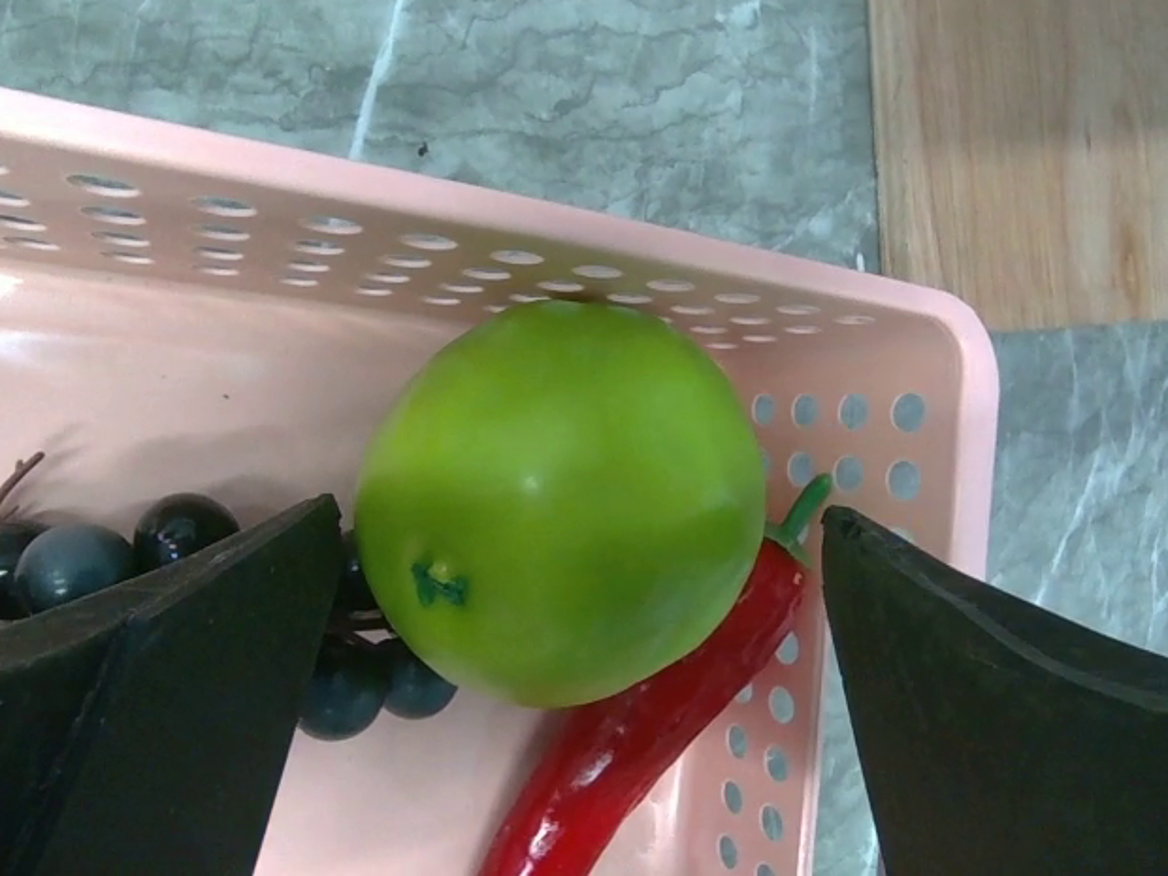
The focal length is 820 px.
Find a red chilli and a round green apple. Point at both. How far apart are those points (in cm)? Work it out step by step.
Red chilli: at (622, 739), depth ≈ 19.5 cm
Round green apple: at (560, 509), depth ≈ 12.9 cm
Offset in the image plane ≈ 6.3 cm
Depth offset = 19.5 − 12.9 = 6.6 cm
Distance = √(offset in the image plane² + depth offset²) = √(6.3² + 6.6²) = 9.1 cm
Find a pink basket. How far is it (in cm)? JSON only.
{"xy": [129, 292], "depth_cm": 16.7}
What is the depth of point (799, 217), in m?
0.25
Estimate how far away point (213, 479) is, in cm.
17.6
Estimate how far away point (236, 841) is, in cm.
11.0
